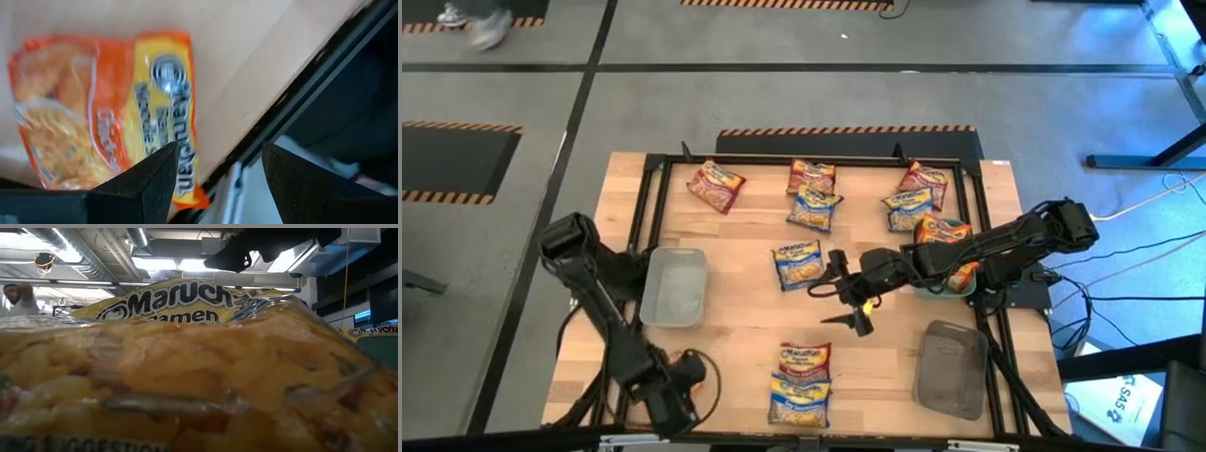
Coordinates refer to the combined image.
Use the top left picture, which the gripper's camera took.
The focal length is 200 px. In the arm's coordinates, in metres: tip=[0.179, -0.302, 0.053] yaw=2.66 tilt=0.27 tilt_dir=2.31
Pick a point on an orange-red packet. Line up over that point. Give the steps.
Orange-red packet: at (106, 112)
Going straight down, the gripper lands at: (194, 106)
Gap right in the image ≈ -0.057 m
Gap up in the image ≈ 0.019 m, after correcting for the viewing angle (in raw pixels, the point is below the landing spot)
Image right, in the arm's axes = (cos(yaw), sin(yaw)) = (cos(2.66), sin(2.66)) = (-0.886, 0.463)
Image up, in the arm's axes = (-sin(yaw), cos(yaw)) = (-0.463, -0.886)
Move = gap right * image right + gap up * image up = -0.057 * (-0.886, 0.463) + 0.019 * (-0.463, -0.886) = (0.042, -0.043) m
Target = tip + move = (0.179, -0.302) + (0.042, -0.043) = (0.221, -0.345) m
Length of the move = sqrt(0.042^2 + (-0.043)^2) = 0.060 m
Lined up to begin with (within 0.02 m)? 0.060 >= 0.02, so no
